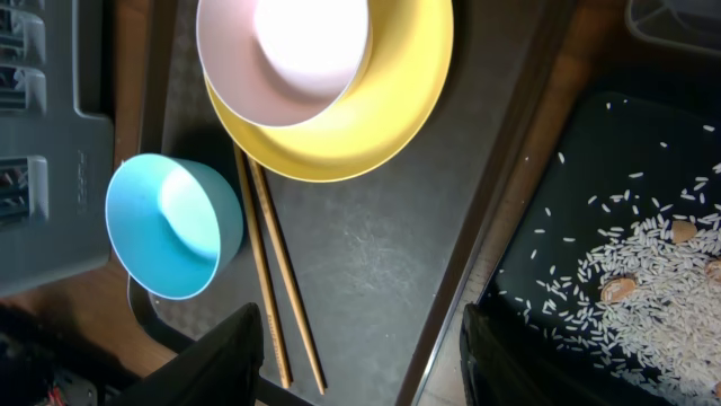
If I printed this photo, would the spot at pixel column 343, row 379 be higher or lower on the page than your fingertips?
lower

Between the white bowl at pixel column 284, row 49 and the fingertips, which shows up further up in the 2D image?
the white bowl at pixel column 284, row 49

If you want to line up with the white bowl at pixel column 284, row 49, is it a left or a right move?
left

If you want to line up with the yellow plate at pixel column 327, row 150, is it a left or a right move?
left

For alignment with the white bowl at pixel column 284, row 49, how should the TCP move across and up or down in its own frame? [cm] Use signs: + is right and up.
(-5.5, 6.2)

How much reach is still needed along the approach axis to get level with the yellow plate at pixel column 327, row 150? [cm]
19.2

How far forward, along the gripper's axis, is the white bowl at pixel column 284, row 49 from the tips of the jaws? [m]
0.219

